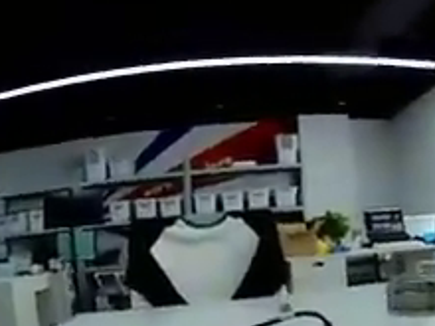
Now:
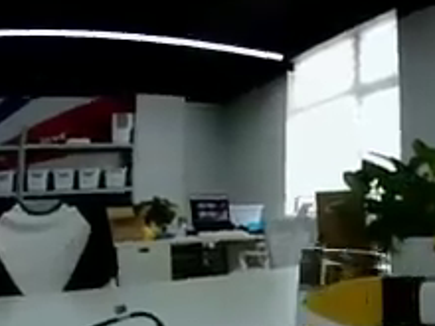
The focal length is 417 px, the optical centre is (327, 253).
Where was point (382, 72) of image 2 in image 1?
out of view
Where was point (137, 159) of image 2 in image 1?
[306, 178]
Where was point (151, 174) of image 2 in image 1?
[322, 192]
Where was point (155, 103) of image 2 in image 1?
[317, 123]
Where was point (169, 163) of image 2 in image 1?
[339, 180]
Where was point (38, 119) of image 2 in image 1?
[201, 147]
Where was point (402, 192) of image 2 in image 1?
out of view
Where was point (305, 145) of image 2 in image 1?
out of view
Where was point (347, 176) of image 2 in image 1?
out of view
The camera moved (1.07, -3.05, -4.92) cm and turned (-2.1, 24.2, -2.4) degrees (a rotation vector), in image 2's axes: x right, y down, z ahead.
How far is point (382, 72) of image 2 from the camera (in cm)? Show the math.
In image 1: out of view, so can't triangulate
Estimated depth: about 322.5 cm
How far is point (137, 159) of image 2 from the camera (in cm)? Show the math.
In image 1: (306, 178)
Lens distortion: too large to triangulate
Estimated depth: about 459.8 cm
